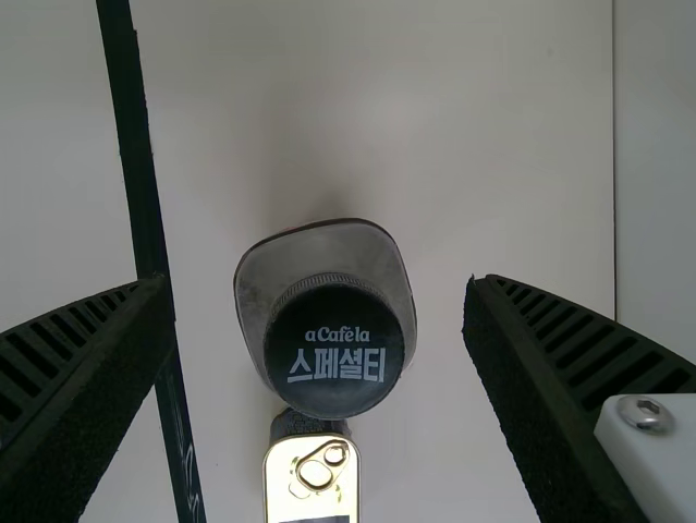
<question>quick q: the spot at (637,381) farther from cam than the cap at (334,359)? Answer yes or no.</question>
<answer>no</answer>
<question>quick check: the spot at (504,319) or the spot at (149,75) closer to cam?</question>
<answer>the spot at (504,319)</answer>
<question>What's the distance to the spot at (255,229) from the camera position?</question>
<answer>~27.1 cm</answer>
